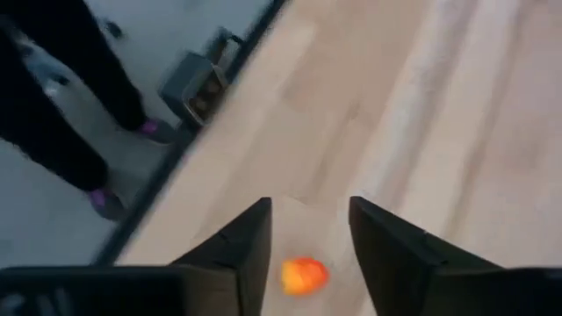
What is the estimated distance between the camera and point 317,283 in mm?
199

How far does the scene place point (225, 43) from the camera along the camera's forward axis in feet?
0.83

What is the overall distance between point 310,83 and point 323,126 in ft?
0.15

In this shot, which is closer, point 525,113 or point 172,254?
point 172,254

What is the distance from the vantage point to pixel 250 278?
0.07 m

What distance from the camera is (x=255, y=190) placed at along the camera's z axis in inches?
9.41

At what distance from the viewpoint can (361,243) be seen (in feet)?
0.30

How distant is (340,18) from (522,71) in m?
0.18

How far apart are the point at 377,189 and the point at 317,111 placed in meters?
0.09

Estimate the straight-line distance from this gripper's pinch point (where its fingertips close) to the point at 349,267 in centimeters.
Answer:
13.4

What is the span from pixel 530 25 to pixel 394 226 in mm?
334

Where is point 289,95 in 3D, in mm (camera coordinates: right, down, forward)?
(6, -60, 264)

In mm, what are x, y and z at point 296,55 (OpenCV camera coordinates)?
(14, -101, 277)

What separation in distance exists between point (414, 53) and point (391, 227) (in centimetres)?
25.2

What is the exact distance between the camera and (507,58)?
270mm

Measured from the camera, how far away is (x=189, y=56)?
0.714 ft

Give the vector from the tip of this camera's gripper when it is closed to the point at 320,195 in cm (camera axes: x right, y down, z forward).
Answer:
(2.1, 1.1, 12.7)

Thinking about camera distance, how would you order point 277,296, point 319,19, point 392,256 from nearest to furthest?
point 392,256, point 277,296, point 319,19

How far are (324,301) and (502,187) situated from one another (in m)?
0.17

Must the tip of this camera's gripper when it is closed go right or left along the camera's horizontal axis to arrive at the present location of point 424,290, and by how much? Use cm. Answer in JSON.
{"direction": "right", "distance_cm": 1.9}

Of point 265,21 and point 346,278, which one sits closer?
point 346,278

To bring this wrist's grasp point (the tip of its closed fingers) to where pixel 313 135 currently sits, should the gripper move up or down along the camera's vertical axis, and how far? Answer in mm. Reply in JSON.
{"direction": "up", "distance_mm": 40}

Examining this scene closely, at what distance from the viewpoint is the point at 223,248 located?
0.212ft

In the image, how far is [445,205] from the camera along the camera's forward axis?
231 millimetres

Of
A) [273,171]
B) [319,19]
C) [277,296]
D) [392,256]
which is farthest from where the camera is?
[319,19]

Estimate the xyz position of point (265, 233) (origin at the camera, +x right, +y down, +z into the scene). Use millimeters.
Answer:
(-5, 22, 84)
